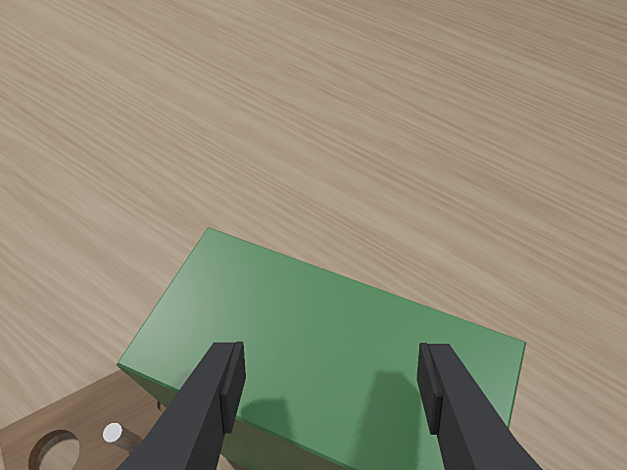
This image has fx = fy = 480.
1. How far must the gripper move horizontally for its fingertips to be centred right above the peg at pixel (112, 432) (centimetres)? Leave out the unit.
11.9
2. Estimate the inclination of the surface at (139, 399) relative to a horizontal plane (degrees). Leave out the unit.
0
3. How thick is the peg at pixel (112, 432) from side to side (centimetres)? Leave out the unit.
1.0
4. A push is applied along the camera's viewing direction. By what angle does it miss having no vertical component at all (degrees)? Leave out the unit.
57
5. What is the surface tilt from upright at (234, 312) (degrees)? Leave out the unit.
90
